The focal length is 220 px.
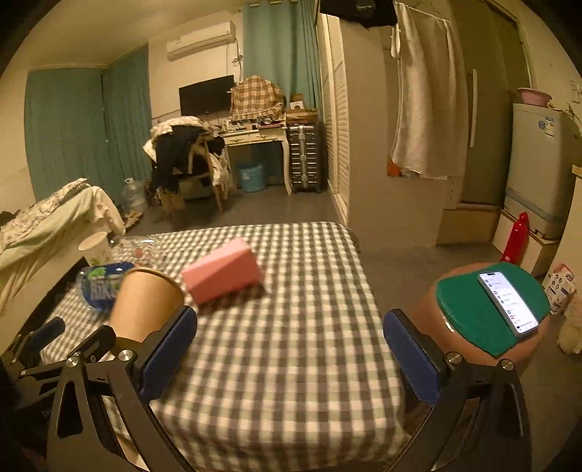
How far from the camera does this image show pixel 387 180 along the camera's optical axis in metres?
1.057

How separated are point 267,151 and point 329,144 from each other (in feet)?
2.377

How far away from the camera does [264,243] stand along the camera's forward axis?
1.312 ft

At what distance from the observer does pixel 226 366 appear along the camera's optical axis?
0.635ft

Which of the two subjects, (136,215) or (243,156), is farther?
(243,156)

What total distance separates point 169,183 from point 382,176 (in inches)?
58.32

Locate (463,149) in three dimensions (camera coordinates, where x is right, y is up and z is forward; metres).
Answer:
(0.964, 0.528, 0.897)

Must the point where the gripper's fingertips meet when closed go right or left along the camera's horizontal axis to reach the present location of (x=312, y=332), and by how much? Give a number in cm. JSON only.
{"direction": "right", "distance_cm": 2.1}

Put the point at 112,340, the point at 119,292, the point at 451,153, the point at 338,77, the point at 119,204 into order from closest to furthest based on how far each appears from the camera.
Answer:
the point at 112,340 < the point at 119,292 < the point at 451,153 < the point at 338,77 < the point at 119,204

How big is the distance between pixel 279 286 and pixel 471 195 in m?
1.484

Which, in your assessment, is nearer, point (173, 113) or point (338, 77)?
point (338, 77)

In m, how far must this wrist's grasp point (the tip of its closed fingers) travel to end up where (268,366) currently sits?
0.108

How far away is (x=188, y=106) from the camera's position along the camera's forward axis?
214.9 cm

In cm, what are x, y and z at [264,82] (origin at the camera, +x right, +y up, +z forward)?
(-29.7, 177.5, 199.5)

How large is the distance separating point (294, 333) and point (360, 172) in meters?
1.001

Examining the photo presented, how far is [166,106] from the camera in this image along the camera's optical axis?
2.201m

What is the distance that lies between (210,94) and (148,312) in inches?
108.59

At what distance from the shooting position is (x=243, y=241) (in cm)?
29.1

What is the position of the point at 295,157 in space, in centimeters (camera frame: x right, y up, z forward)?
(4.2, 85.6, 210.3)

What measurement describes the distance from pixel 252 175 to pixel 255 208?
1.876 feet

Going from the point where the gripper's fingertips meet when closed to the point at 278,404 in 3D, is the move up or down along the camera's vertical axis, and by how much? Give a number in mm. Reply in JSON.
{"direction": "down", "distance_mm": 103}

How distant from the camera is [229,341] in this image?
0.221 meters

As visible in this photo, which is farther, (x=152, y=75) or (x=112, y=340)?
(x=152, y=75)

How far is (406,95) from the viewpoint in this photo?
0.807 metres

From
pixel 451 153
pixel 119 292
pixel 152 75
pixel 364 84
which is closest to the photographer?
pixel 119 292

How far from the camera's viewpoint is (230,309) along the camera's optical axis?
267mm

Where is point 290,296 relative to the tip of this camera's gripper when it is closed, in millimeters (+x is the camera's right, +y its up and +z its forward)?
(-2, -30, 152)
